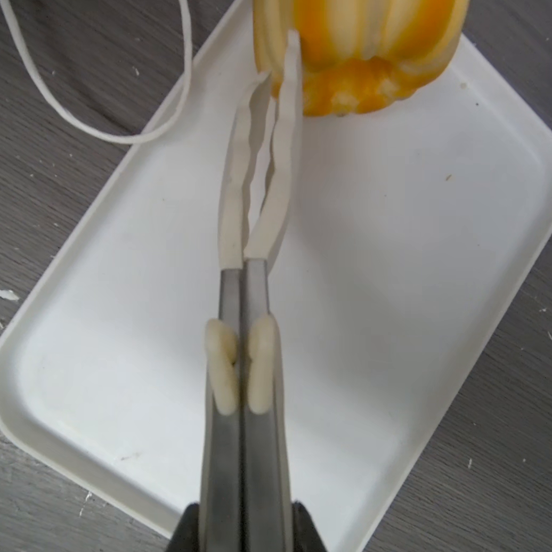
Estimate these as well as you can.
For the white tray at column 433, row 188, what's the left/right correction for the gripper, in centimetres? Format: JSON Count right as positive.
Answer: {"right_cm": 11.7}
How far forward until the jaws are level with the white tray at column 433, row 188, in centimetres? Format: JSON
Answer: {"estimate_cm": 16.5}
